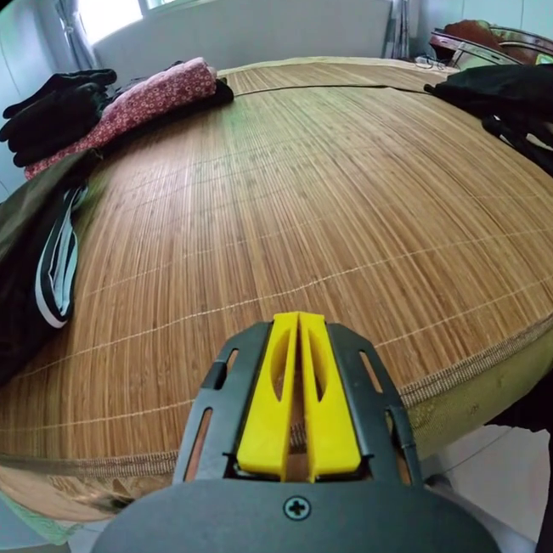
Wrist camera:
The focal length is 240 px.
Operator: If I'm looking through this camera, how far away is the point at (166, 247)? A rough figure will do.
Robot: The camera is 25 cm from the point at (166, 247).
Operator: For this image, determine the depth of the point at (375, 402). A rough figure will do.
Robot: Somewhere near 7 cm.
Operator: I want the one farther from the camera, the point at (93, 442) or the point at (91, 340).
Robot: That's the point at (91, 340).
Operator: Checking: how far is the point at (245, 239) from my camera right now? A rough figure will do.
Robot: I'd estimate 24 cm.
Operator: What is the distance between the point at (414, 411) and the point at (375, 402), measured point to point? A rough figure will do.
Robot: Just about 9 cm.
